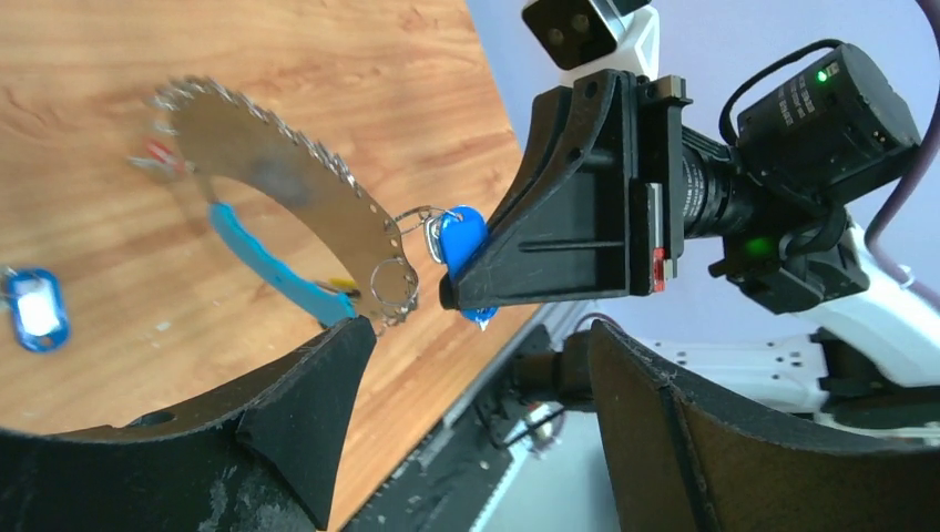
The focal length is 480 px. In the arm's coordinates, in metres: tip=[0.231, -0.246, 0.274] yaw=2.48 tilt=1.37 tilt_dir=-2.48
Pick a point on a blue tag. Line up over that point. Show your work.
Blue tag: pixel (33, 290)
Where the gripper would land: (145, 386)
Offset right in the picture ≈ -0.068 m
Offset up in the picture ≈ 0.046 m
Picture right, in the arm's axes = (cos(yaw), sin(yaw)) = (cos(2.48), sin(2.48)) = (-0.789, 0.614)
Picture up, in the arm's axes = (-sin(yaw), cos(yaw)) = (-0.614, -0.789)
Move = offset right * picture right + offset up * picture up = -0.068 * (-0.789, 0.614) + 0.046 * (-0.614, -0.789) = (0.025, -0.078) m
Goal = tip + move = (0.231, -0.246) + (0.025, -0.078) = (0.256, -0.324) m
Distance to move = sqrt(0.025^2 + (-0.078)^2) = 0.082 m
Lined up before moving (within 0.02 m)? 0.082 >= 0.02, so no
